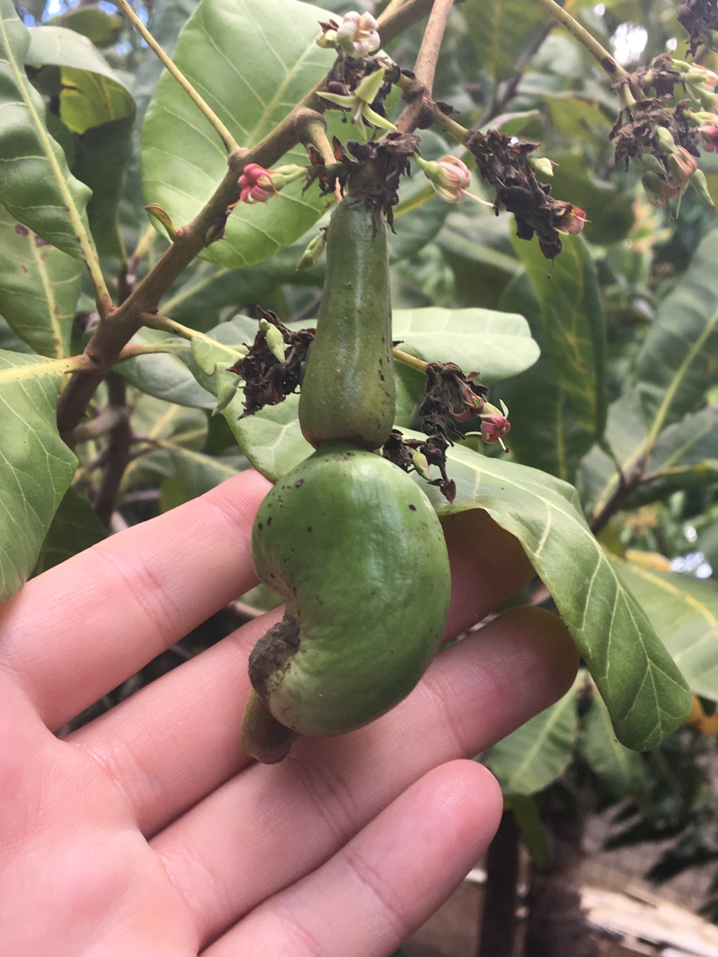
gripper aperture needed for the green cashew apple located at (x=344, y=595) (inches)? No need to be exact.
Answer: 1
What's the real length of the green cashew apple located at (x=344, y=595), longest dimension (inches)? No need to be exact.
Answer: 2
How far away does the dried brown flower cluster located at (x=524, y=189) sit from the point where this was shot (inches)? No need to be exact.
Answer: 6
